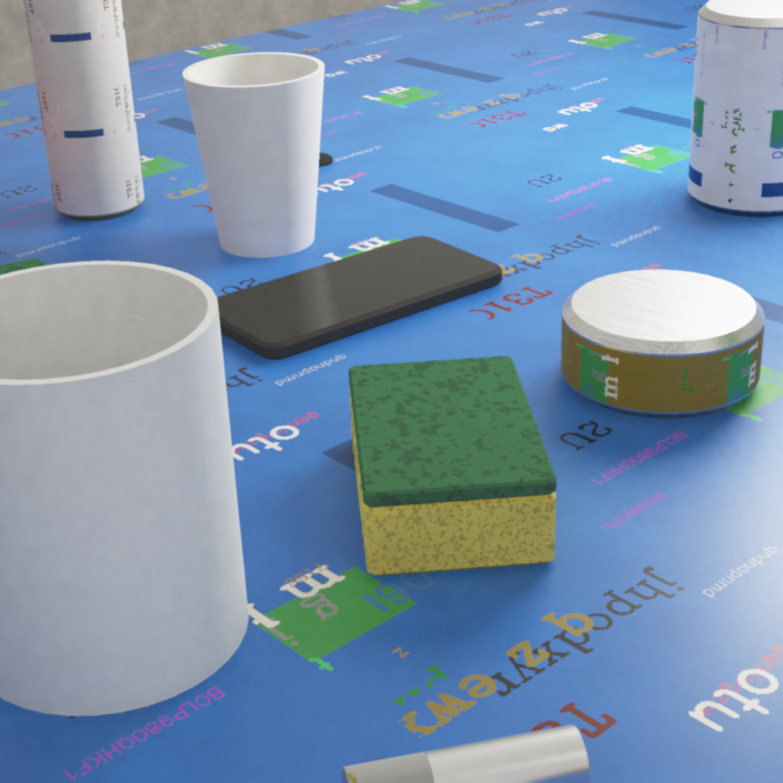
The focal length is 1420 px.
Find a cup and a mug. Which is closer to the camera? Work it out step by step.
Cup: pixel (259, 147), depth ≈ 73.1 cm
Mug: pixel (114, 488), depth ≈ 39.7 cm
Comparison: 39.7 < 73.1
Closer to the camera: mug
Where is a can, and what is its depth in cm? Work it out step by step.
Location: (662, 343)
Edge pixels: (561, 342), (762, 346)
Apparent size = √((762 − 561)² + (346 − 342)²) = 201 px
Actual size ≈ 8.2 cm
Depth = focal length × actual size / apparent size = 1420 × 8.2 / 201 = 57.9 cm
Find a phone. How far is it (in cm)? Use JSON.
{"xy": [351, 296], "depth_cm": 69.2}
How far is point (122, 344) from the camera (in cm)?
46.8
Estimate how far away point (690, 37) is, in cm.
118.9
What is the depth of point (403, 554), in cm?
48.4
